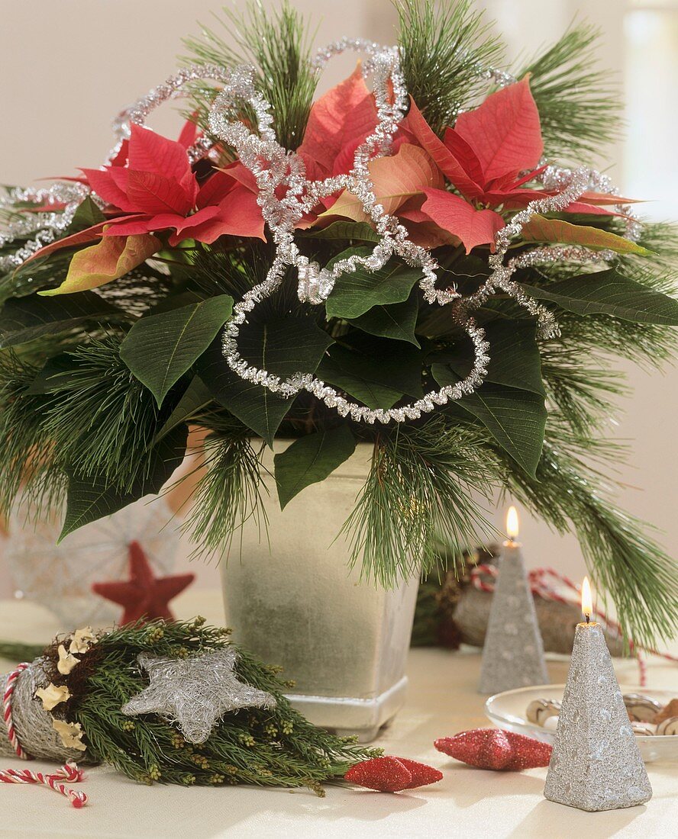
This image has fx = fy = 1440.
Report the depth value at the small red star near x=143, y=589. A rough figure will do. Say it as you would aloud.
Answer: One hundred fifteen centimetres.
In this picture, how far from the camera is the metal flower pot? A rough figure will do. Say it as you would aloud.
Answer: Ninety centimetres.
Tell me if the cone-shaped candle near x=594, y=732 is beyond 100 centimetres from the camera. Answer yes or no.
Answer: No.
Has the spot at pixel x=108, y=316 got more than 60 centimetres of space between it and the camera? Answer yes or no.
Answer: Yes.
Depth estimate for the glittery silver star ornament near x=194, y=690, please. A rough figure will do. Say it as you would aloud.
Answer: Eighty-three centimetres.
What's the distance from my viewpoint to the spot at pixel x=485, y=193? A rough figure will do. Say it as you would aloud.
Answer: Eighty-six centimetres.
